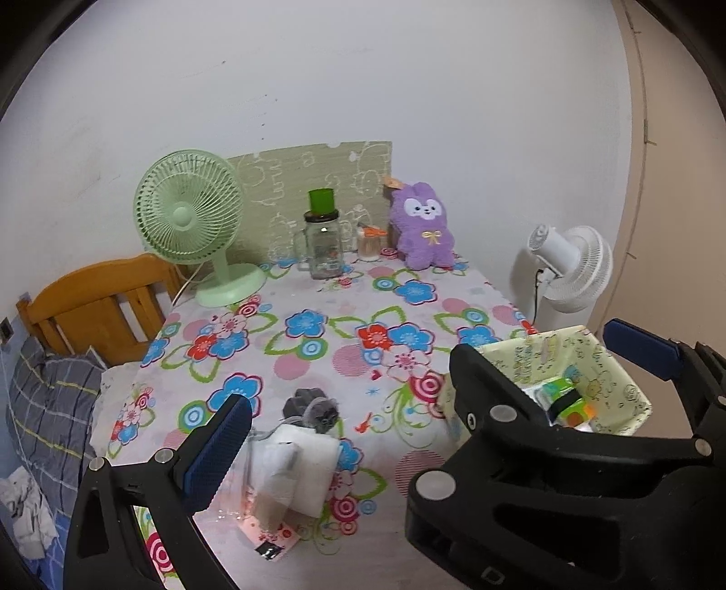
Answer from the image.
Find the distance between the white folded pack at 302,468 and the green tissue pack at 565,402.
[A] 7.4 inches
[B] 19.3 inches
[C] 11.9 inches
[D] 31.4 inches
[C] 11.9 inches
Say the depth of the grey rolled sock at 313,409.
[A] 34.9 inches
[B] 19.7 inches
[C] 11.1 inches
[C] 11.1 inches
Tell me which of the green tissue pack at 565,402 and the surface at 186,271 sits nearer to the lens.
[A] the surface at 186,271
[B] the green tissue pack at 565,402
[B] the green tissue pack at 565,402
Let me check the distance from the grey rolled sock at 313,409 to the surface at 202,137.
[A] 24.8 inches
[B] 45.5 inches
[A] 24.8 inches
